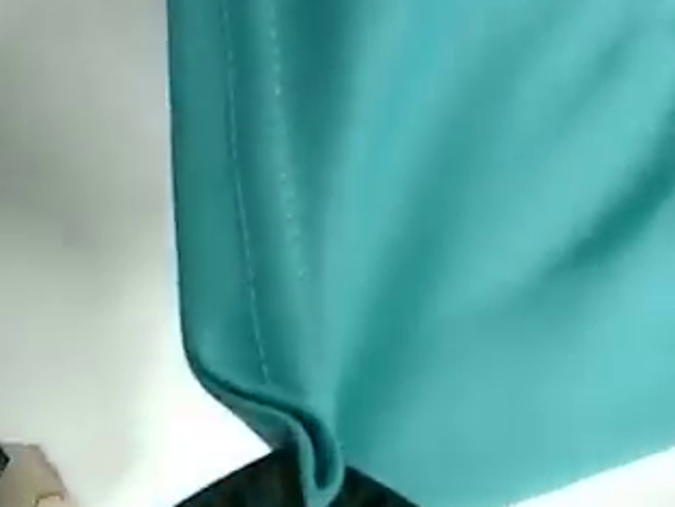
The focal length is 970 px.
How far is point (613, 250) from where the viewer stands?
18.5cm

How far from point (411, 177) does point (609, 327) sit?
0.159 ft

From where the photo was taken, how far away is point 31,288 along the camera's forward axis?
0.184 m

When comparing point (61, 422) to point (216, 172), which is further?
point (61, 422)

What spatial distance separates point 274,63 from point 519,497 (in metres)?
0.096

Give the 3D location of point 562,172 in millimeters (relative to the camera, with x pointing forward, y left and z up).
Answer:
(182, -42, 15)

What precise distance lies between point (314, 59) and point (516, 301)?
59 mm

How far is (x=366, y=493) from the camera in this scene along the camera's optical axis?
12.3 centimetres

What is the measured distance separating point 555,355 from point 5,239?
0.106 meters

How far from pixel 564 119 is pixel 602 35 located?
1.6 cm

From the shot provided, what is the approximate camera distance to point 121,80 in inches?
6.90

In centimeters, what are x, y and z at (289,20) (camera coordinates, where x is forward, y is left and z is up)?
(16.8, 0.8, 3.9)

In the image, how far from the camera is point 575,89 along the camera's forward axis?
0.591ft

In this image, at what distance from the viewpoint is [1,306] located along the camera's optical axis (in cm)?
18.4

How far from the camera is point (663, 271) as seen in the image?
18.6 centimetres

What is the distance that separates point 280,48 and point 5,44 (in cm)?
4.8

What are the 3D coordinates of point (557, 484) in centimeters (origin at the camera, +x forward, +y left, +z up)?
(19.1, -4.4, -4.6)

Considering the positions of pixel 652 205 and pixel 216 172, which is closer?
pixel 216 172

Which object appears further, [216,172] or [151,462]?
[151,462]

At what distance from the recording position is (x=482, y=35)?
176mm

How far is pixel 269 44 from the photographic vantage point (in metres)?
0.165
